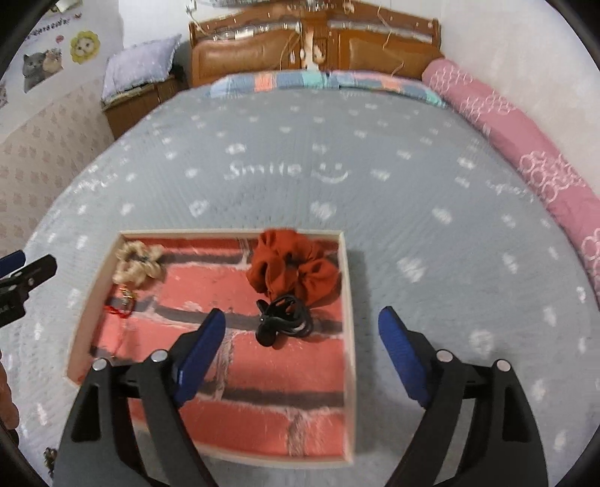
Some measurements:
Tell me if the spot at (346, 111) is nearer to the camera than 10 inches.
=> no
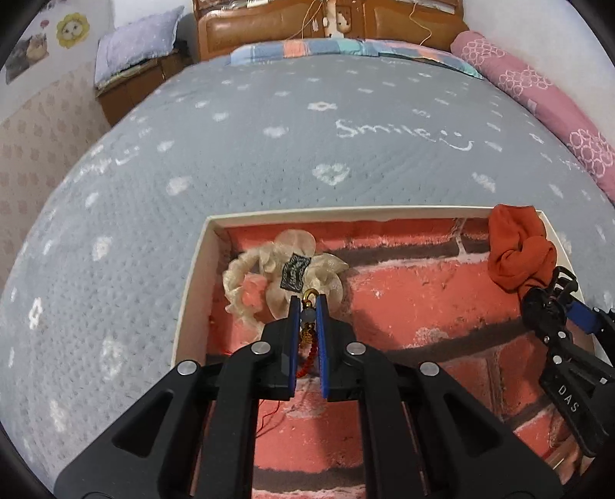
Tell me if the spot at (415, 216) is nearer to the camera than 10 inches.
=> yes
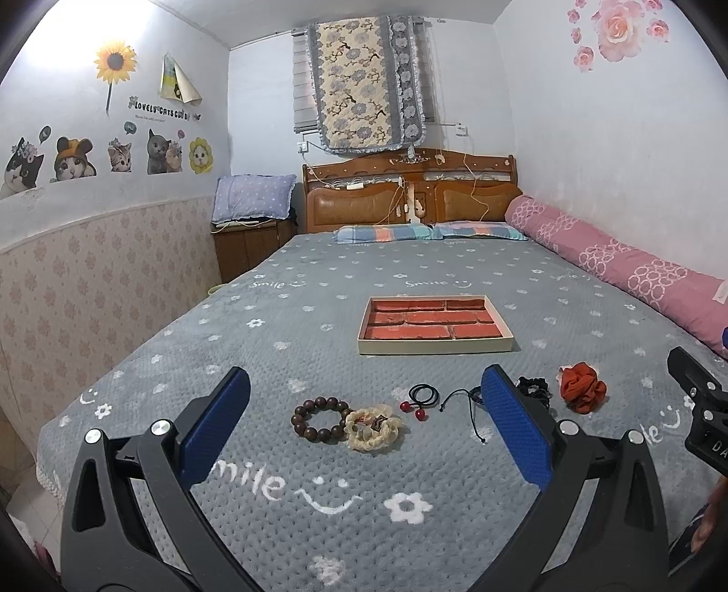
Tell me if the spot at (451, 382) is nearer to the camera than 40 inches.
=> yes
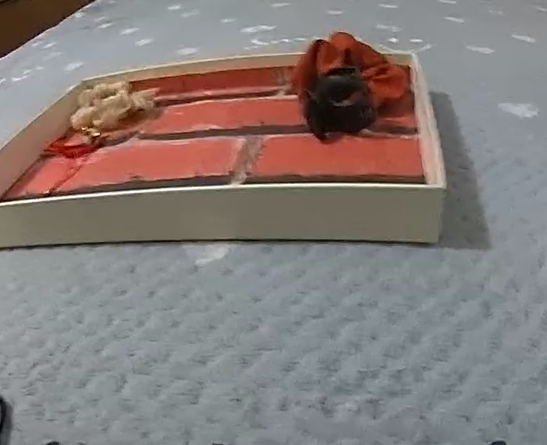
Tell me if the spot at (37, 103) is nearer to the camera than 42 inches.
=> yes
